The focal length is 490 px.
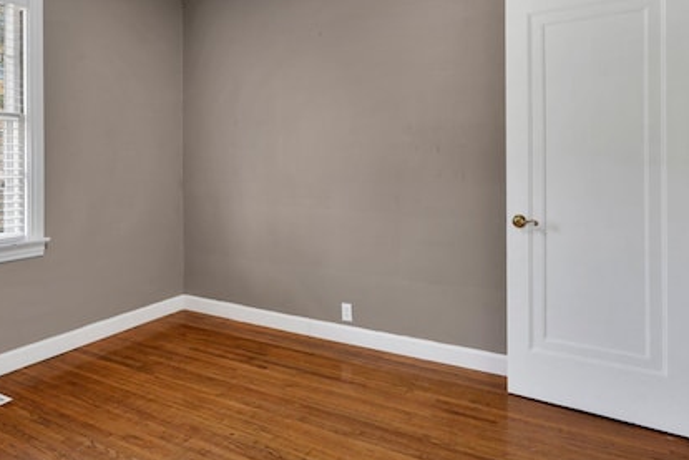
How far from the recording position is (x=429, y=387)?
2919 mm

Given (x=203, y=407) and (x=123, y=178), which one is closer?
(x=203, y=407)

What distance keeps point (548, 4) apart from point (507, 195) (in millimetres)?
1014

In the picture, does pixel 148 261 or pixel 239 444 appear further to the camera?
pixel 148 261

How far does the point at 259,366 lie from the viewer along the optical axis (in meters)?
3.14

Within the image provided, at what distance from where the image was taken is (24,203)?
9.49ft

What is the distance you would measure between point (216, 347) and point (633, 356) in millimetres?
2437

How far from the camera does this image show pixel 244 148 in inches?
151

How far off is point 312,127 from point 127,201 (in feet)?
5.06

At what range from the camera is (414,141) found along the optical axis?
321 cm

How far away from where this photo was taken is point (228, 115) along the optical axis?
3.87m

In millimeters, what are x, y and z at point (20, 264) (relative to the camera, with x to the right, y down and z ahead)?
(-2039, 221, 2897)

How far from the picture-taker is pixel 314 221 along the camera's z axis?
3614 mm

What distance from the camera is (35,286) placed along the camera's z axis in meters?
3.00

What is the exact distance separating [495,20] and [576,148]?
3.08 feet

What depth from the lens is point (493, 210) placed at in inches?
119

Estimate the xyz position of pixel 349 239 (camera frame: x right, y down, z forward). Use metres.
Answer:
(0.02, 0.06, 3.50)

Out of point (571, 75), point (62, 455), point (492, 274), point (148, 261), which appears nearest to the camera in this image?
point (62, 455)

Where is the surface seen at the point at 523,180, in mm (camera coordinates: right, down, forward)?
(948, -276, 2723)

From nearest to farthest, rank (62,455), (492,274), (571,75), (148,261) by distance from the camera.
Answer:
(62,455) < (571,75) < (492,274) < (148,261)

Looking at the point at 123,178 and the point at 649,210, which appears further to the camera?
the point at 123,178

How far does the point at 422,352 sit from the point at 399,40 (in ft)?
6.73

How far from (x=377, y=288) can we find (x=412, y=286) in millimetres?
251
